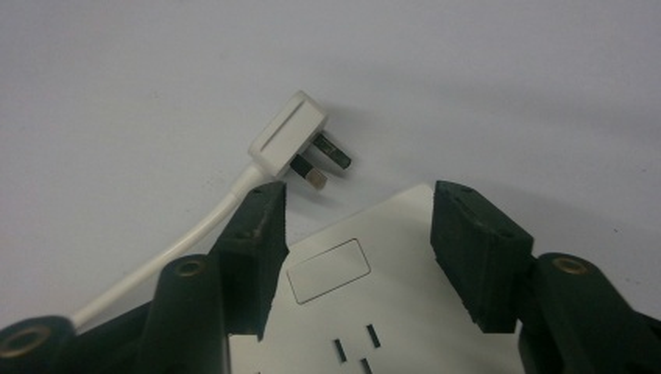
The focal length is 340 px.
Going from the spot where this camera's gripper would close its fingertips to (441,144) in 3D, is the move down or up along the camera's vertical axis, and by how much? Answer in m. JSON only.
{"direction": "up", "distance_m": 0.028}

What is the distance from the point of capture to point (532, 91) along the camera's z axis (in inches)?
5.74

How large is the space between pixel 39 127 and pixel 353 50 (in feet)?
0.693

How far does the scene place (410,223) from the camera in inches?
4.72

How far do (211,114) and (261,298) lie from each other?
0.139 meters

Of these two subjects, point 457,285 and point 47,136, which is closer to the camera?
point 457,285

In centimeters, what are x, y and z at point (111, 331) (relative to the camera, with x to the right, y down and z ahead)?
(-4.0, 2.6, 6.2)

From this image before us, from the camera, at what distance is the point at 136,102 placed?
205mm

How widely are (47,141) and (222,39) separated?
132 mm

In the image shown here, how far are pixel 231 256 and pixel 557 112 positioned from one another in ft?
0.469

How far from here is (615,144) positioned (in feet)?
0.433

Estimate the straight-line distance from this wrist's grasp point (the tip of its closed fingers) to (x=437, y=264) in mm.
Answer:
33

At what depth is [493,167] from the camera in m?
0.141

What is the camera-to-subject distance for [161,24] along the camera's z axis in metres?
0.220

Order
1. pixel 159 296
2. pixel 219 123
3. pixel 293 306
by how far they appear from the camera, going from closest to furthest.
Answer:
pixel 159 296
pixel 293 306
pixel 219 123

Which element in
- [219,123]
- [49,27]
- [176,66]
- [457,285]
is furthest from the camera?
[49,27]

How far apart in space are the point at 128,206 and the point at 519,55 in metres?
0.210

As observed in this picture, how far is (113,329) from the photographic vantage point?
62 millimetres

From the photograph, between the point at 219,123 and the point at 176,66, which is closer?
the point at 219,123

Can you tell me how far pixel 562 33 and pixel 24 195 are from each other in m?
0.306

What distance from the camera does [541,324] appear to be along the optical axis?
0.066 metres

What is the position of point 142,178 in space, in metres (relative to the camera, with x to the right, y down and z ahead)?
(-0.103, -0.005, 0.186)

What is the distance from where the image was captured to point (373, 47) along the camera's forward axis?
17.3 cm

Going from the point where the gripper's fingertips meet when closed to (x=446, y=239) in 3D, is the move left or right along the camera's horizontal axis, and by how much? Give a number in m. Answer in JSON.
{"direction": "right", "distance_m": 0.022}

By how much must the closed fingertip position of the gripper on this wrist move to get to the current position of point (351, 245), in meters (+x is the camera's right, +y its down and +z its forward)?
(-0.001, 0.013, 0.010)

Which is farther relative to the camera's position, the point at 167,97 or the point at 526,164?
the point at 167,97

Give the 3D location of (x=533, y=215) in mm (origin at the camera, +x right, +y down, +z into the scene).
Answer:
(80, 11, 132)
